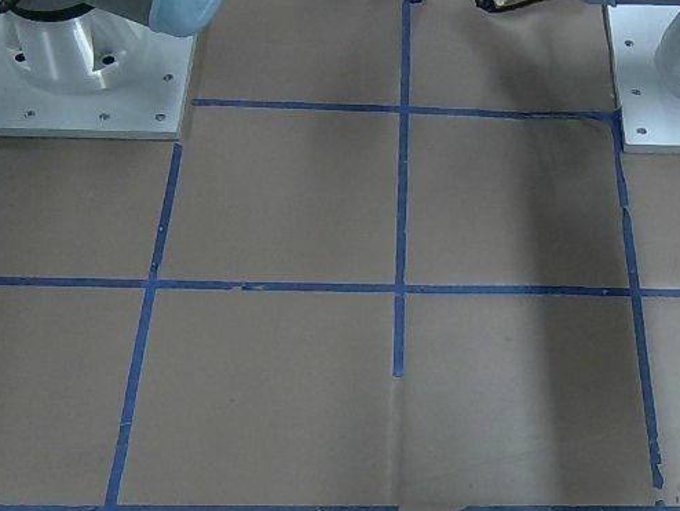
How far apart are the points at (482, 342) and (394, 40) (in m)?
0.43
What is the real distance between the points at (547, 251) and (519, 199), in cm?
7.4
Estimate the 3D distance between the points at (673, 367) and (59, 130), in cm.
70.5
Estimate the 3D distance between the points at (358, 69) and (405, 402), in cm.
43.9
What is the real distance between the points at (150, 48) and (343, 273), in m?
0.38
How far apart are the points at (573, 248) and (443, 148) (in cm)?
19.4
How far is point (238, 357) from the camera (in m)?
0.93
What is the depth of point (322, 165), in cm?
104.1
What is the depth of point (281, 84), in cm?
110.3
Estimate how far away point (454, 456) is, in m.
0.88
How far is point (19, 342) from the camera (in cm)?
91.5
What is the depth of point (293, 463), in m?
0.87
